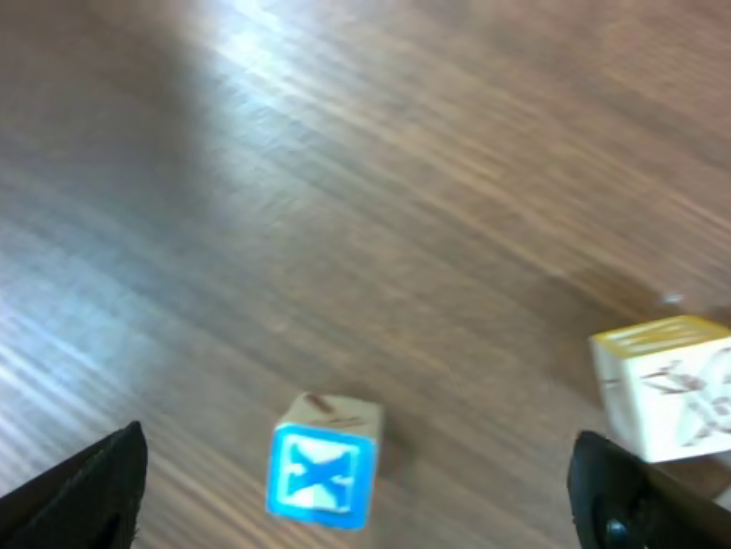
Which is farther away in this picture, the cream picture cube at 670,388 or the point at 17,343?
point at 17,343
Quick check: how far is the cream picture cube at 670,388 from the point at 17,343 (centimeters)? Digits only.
22.5
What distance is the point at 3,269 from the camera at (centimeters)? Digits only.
18.8
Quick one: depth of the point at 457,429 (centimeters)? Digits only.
17.0
